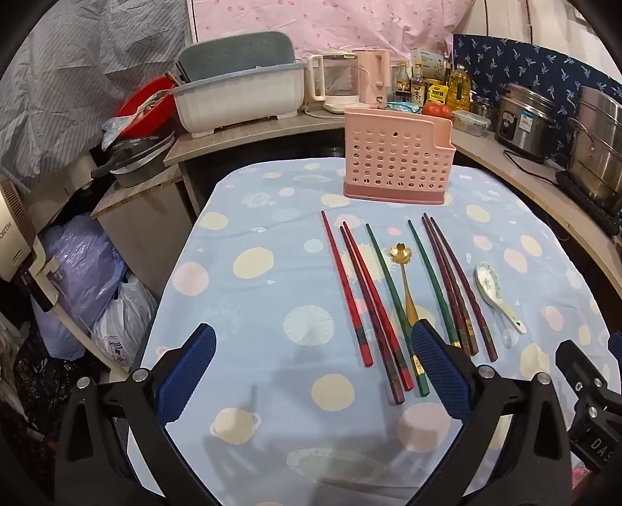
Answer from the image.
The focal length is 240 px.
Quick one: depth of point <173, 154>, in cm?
51.1 cm
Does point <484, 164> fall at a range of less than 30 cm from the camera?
no
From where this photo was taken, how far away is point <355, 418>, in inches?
6.1 in
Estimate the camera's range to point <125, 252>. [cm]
66.0 cm
